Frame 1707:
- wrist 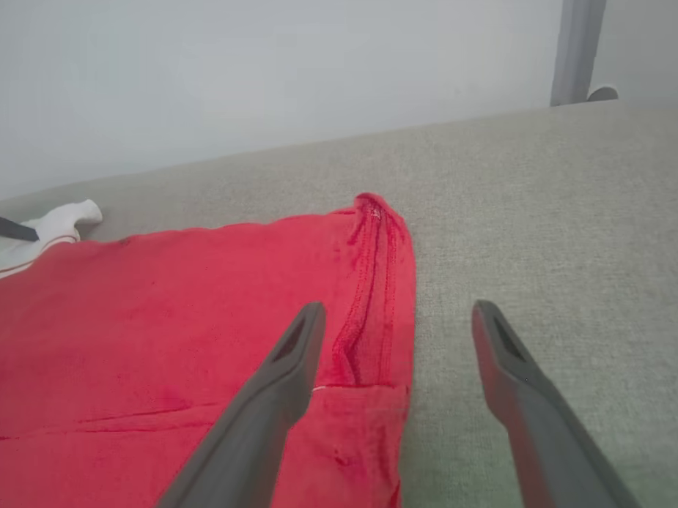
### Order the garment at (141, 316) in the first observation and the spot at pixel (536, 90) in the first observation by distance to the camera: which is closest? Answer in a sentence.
Out of the garment at (141, 316) in the first observation and the spot at pixel (536, 90) in the first observation, closest to the camera is the garment at (141, 316) in the first observation.

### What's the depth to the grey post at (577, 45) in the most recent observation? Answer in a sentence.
Judging by eye, the grey post at (577, 45) in the most recent observation is 40.4 centimetres from the camera.

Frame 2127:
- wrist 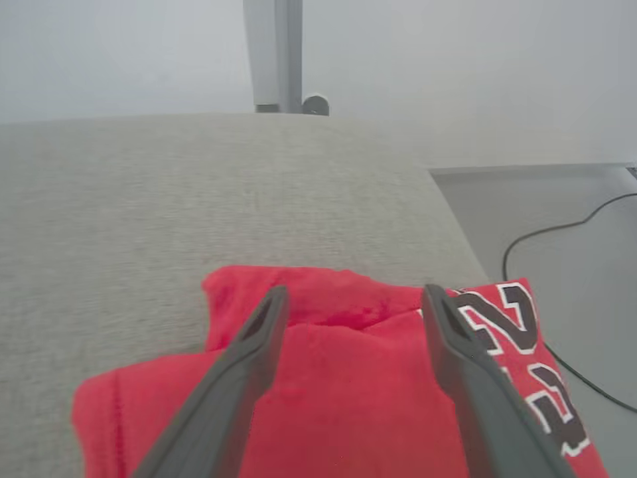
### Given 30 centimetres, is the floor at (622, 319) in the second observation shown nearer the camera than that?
No.

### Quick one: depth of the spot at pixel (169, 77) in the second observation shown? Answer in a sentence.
The estimated depth of the spot at pixel (169, 77) in the second observation shown from the camera is 42.4 centimetres.

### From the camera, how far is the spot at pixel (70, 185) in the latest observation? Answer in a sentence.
The range from the camera to the spot at pixel (70, 185) in the latest observation is 24.5 centimetres.

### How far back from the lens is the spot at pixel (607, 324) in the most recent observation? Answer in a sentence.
The distance between the camera and the spot at pixel (607, 324) in the most recent observation comes out to 52.2 centimetres.

